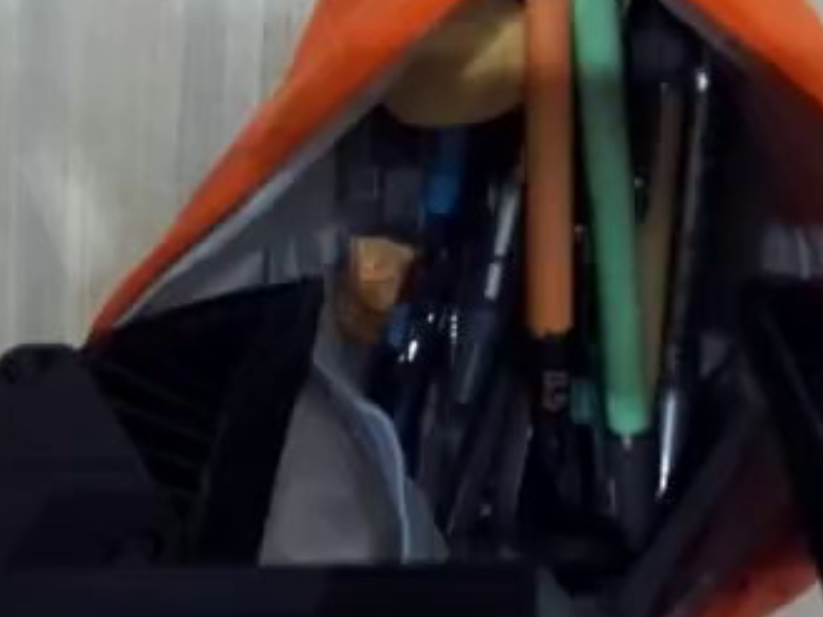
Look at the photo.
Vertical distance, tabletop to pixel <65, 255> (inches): 0.0
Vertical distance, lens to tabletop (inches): 9.8
